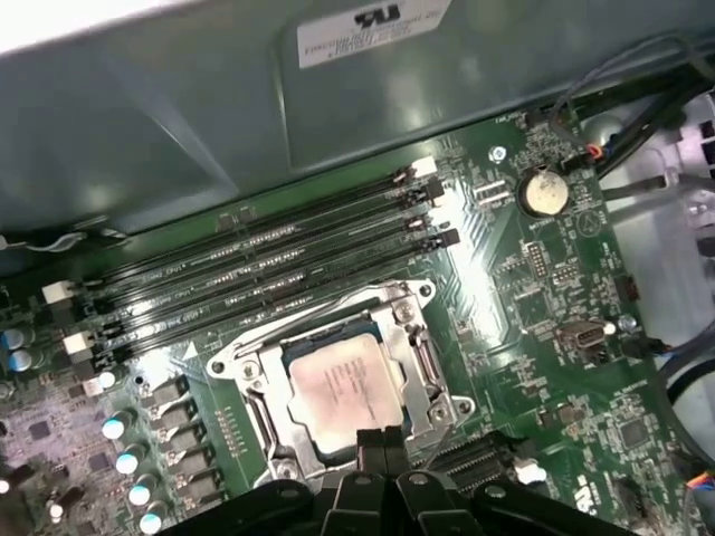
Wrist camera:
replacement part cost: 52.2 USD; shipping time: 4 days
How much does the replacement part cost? 52.2 USD
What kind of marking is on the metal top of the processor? Lines of small printed text
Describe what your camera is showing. My black gripper is over the inside of a computer case, where a green motherboard holds a processor in a metal frame.
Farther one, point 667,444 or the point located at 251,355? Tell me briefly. Point 667,444 lies farther out.
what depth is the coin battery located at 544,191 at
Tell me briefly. Its depth is about 19.6 centimetres.
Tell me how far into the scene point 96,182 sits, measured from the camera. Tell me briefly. 11.6 centimetres from the camera.
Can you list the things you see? I see a green circuit board, a processor in its socket, memory slots, a coin battery, some cables and a black gripper.
